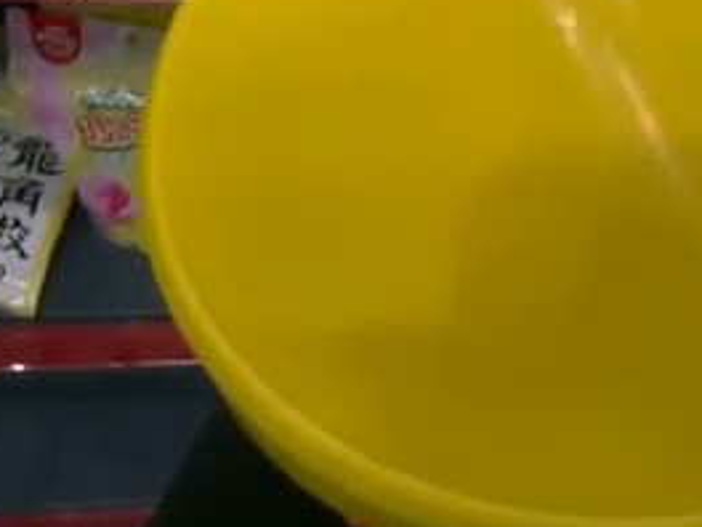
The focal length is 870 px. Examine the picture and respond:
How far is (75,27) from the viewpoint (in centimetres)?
60.2

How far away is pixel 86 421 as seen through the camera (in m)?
1.074

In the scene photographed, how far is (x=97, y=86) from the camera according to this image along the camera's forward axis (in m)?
0.613

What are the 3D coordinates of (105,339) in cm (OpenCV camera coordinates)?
(-18.8, 5.8, 71.4)

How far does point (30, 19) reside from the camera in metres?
0.610

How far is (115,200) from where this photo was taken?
2.240 ft

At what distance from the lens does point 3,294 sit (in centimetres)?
70.2

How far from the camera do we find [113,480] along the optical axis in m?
1.050

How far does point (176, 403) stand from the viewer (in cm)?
108.0

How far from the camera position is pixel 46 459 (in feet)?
3.475
